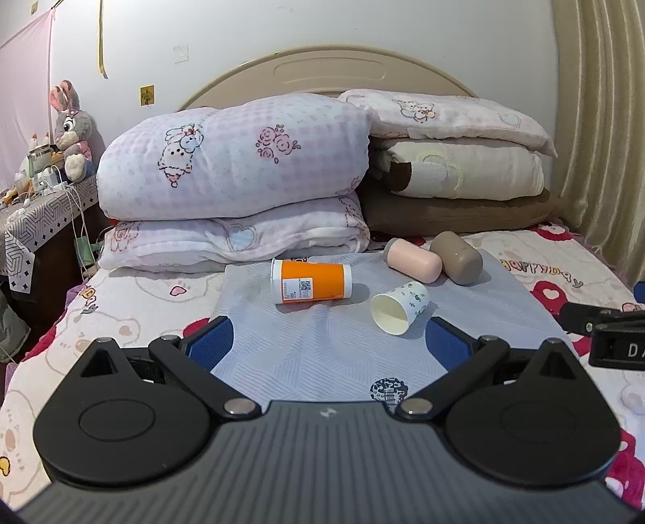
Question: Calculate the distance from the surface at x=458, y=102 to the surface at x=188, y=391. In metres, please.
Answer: Best guess: 0.902 m.

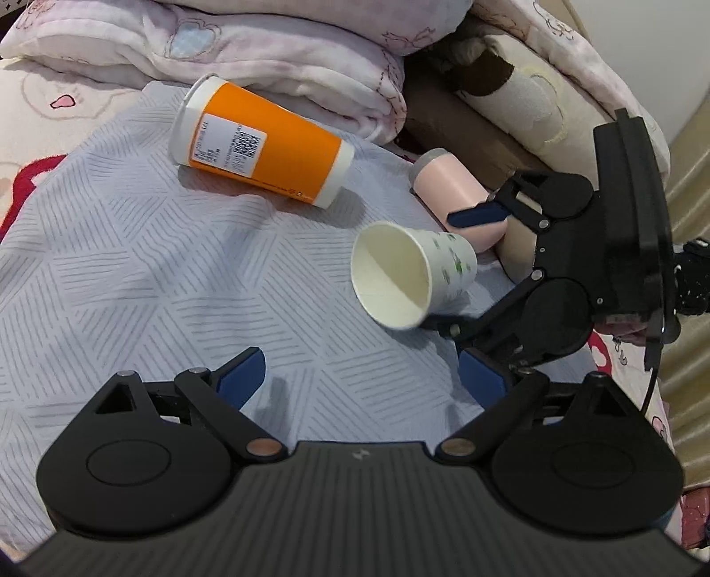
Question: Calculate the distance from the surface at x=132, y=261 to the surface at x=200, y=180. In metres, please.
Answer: Best guess: 0.096 m.

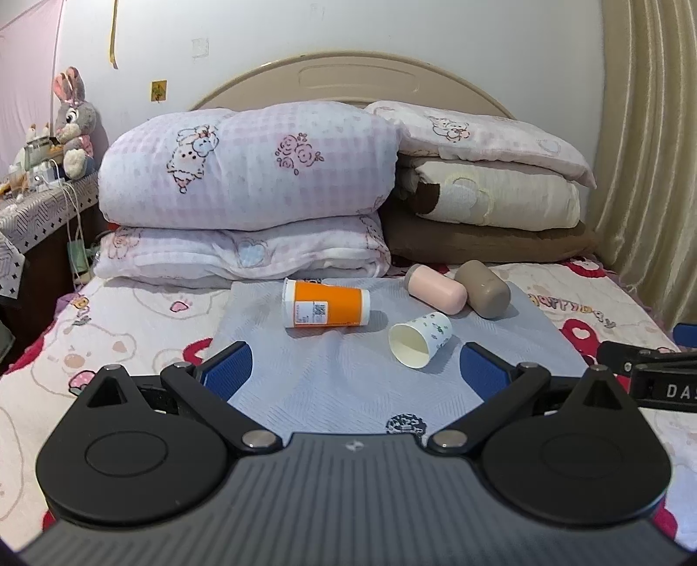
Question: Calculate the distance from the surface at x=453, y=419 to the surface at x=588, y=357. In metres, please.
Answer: Best guess: 0.336 m.

